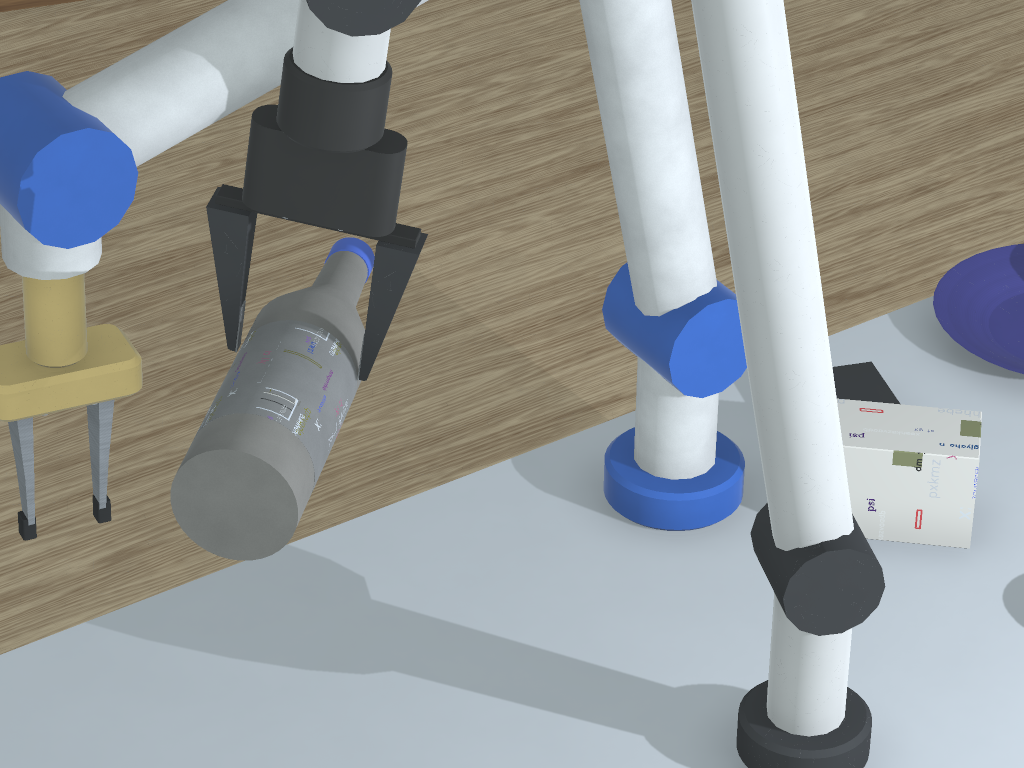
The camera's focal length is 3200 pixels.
From the camera's point of view, is the bottle at (276, 415) or the box at (911, 471) farther away?
A: the bottle
B: the box
B
What's the depth of the surface at (996, 39) in this frame?
A: 7.07m
B: 16.07m
C: 4.69m
D: 10.66m
C
checking depth order, the surface at (709, 513) or the surface at (38, 153) nearer the camera?
A: the surface at (38, 153)
B: the surface at (709, 513)
A
If you measured straight from the box at (911, 471) to the bottle at (276, 415) with a ruler, what would you get?
A: 1.21m
B: 0.70m
B
Say the depth of the surface at (668, 25).
A: 2.22m
B: 6.43m
C: 10.94m
D: 3.78m
A
Figure out whether the surface at (676, 759) or the surface at (71, 74) is nearer the camera.
A: the surface at (676, 759)
B: the surface at (71, 74)
A
